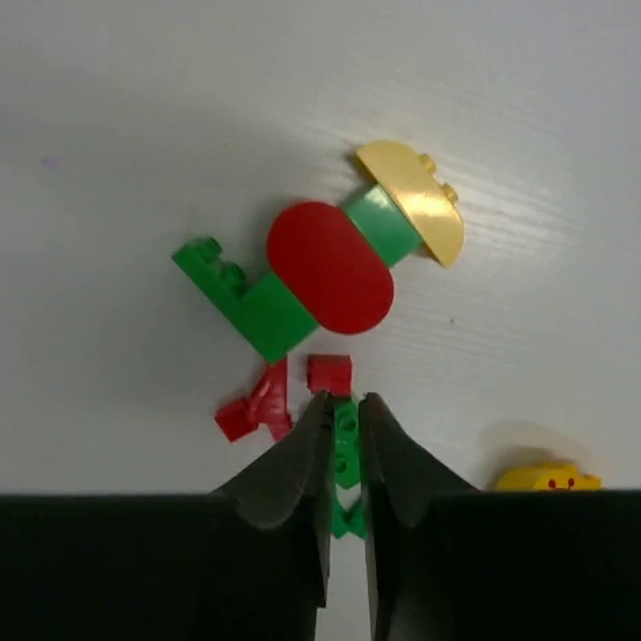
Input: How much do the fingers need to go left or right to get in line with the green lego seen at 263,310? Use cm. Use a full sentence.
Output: The arm's lateral step to align the jaws with the green lego seen at 263,310 is 3.6 cm left.
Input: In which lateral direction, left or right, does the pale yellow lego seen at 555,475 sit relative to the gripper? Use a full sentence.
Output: To reach the pale yellow lego seen at 555,475, the hand has to go right.
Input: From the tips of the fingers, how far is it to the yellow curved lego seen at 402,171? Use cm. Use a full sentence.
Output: The gap from the gripper tips to the yellow curved lego seen at 402,171 is around 11.3 cm.
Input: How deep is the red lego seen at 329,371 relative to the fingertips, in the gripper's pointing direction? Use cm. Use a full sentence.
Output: The red lego seen at 329,371 lies ahead of the gripper tips, along the gripper axis, by 7.1 cm.
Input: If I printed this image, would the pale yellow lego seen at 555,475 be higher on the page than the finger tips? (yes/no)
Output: No.
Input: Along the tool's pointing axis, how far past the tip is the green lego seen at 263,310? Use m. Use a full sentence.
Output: Along the gripper's pointing direction, the green lego seen at 263,310 lies ahead of the fingertips by 0.073 m.
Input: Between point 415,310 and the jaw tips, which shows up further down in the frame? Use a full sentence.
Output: In the frame, the jaw tips appear further down.
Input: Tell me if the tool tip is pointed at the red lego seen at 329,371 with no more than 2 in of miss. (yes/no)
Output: No.
